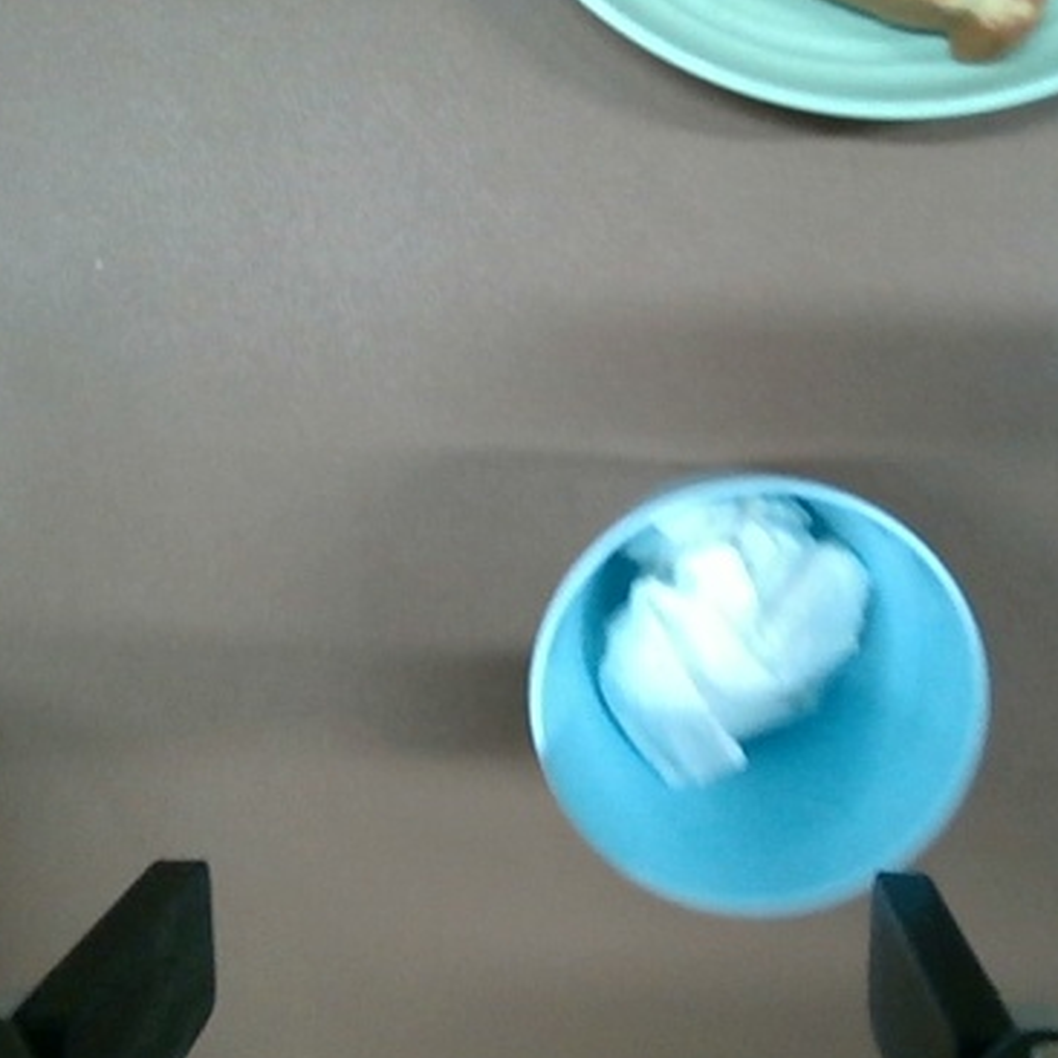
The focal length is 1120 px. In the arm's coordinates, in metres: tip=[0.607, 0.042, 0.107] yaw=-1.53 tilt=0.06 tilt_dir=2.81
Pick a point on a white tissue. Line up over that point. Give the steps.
White tissue: at (741, 611)
Where the gripper would land: (559, 828)
Error right in the image ≈ 0.034 m
Error up in the image ≈ 0.032 m
Image right, in the arm's axes = (cos(yaw), sin(yaw)) = (cos(-1.53), sin(-1.53)) = (0.041, -0.999)
Image up, in the arm's axes = (-sin(yaw), cos(yaw)) = (0.999, 0.041)
Move = error right * image right + error up * image up = 0.034 * (0.041, -0.999) + 0.032 * (0.999, 0.041) = (0.033, -0.033) m
New position = tip + move = (0.607, 0.042) + (0.033, -0.033) = (0.640, 0.009) m
Distance to move = sqrt(0.033^2 + (-0.033)^2) = 0.047 m
Lined up before the move (within 0.02 m)? 0.047 >= 0.02, so no
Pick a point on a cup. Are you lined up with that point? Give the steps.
Cup: at (857, 784)
Where the gripper would land: (559, 828)
Error right in the image ≈ 0.057 m
Error up in the image ≈ -0.001 m
Image right, in the arm's axes = (cos(yaw), sin(yaw)) = (cos(-1.53), sin(-1.53)) = (0.041, -0.999)
Image up, in the arm's axes = (-sin(yaw), cos(yaw)) = (0.999, 0.041)
Move = error right * image right + error up * image up = 0.057 * (0.041, -0.999) + (-0.001) * (0.999, 0.041) = (0.001, -0.057) m
New position = tip + move = (0.607, 0.042) + (0.001, -0.057) = (0.608, -0.015) m
Distance to move = sqrt(0.001^2 + (-0.057)^2) = 0.057 m
Lined up (within 0.02 m)? 0.057 >= 0.02, so no
